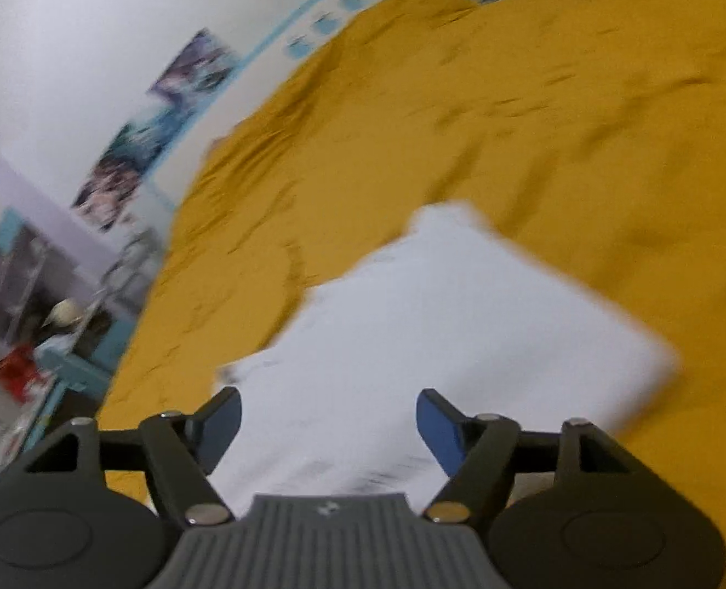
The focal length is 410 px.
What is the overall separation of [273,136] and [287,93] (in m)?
0.195

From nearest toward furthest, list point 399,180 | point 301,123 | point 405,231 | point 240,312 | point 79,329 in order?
point 405,231 → point 399,180 → point 240,312 → point 301,123 → point 79,329

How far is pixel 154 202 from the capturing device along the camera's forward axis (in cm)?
204.2

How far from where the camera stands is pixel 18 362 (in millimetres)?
2004

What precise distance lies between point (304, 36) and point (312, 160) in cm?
97.7

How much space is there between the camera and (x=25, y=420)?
5.823 ft

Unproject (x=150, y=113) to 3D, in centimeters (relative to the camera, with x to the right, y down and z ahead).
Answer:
(-109.8, -97.0, 181.6)

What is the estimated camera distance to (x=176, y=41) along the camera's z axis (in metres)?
1.633

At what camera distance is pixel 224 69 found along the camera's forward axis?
5.705ft

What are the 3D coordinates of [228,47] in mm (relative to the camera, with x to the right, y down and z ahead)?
(-635, -1217, 1683)

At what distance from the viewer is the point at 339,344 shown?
0.367m

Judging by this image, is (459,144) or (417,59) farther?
(417,59)

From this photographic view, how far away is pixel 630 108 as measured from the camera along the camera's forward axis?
0.257 m

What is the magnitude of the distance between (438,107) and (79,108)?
216.7 cm

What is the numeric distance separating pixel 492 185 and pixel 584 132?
99 millimetres

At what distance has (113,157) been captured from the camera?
1.917 m

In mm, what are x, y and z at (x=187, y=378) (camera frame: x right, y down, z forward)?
(-300, 145, 652)

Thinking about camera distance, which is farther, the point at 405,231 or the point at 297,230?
the point at 297,230

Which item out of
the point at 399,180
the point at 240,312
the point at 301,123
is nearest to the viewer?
the point at 399,180

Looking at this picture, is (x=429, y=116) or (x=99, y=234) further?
(x=99, y=234)

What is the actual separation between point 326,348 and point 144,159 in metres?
2.094

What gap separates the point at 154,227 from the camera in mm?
2107

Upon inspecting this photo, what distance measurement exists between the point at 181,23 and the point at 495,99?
6.203 feet
